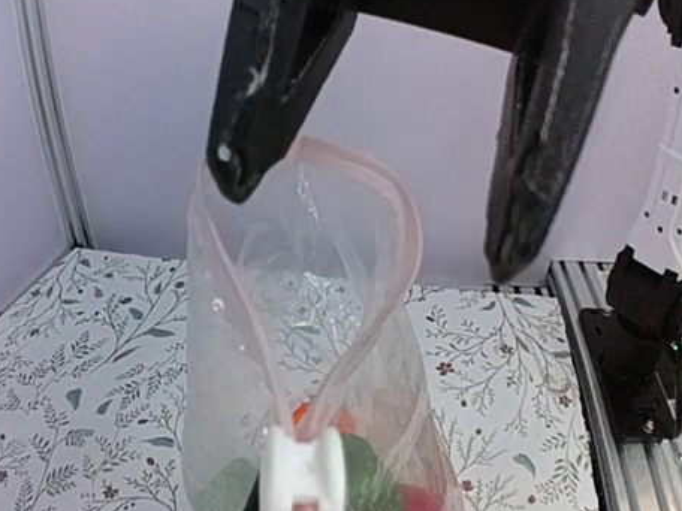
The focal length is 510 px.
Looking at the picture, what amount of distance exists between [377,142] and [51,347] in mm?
471

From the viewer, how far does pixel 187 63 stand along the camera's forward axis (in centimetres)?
60.6

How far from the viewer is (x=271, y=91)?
0.229 feet

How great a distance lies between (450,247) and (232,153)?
25.27 inches

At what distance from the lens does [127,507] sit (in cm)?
36.3

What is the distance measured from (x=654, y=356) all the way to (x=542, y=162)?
0.49m

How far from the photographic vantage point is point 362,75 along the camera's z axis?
587 mm

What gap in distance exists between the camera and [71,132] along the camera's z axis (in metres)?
0.68

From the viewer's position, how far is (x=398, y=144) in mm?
626

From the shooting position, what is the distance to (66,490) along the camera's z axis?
36.8 cm

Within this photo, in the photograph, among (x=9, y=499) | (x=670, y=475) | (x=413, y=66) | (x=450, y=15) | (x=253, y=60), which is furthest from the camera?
(x=413, y=66)

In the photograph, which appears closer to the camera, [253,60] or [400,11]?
[253,60]

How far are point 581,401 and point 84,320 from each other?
22.76 inches

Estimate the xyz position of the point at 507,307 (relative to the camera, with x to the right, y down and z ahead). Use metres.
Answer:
(0.203, 0.064, 0.598)

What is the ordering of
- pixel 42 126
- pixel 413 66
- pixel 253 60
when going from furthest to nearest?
pixel 42 126 > pixel 413 66 > pixel 253 60

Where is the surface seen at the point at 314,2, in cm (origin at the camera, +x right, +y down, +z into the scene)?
(-0.5, -5.6, 10.3)

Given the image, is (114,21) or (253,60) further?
(114,21)

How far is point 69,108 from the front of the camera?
25.90 inches

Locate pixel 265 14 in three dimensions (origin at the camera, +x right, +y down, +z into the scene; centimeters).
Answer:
(-1.0, -3.4, 6.5)

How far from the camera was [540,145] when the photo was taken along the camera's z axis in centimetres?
6.3

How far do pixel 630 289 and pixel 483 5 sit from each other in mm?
393

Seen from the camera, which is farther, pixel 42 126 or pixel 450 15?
pixel 42 126

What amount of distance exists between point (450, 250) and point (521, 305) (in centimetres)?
13.2
